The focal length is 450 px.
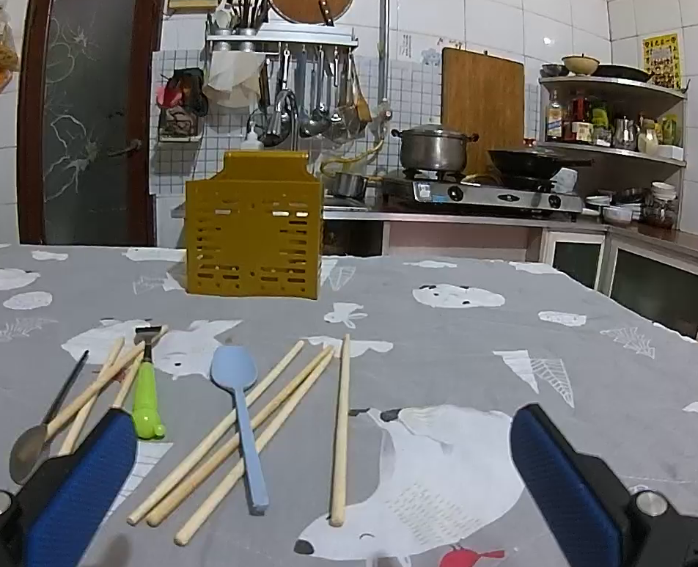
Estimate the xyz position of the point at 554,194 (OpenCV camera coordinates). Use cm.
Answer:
(75.3, -31.8, 150.6)

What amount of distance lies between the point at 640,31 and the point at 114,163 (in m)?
2.616

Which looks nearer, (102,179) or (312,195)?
(312,195)

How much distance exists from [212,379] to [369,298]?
23.9cm

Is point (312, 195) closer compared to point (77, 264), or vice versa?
point (312, 195)

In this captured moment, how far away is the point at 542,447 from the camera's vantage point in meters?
0.092

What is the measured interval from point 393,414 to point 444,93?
71.30 inches

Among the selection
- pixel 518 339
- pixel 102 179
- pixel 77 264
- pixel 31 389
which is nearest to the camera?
pixel 31 389

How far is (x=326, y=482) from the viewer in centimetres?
21.3

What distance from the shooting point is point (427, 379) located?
0.327 m

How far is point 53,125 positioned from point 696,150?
9.219 feet

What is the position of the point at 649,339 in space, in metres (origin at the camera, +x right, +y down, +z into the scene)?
(0.318, 0.060, 0.397)

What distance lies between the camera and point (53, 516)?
6.1 centimetres

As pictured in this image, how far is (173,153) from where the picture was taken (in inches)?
65.24

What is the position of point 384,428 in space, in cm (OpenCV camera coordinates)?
(2.2, 8.7, 26.4)

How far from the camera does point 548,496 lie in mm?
86

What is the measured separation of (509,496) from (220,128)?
68.40 inches

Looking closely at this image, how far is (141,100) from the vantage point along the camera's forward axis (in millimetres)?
1570

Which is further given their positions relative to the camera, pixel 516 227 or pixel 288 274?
pixel 516 227

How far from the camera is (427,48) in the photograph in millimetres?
1759

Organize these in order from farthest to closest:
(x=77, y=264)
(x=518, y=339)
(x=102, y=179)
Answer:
(x=102, y=179) > (x=77, y=264) > (x=518, y=339)

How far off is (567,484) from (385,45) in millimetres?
1931

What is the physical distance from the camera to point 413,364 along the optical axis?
13.88 inches
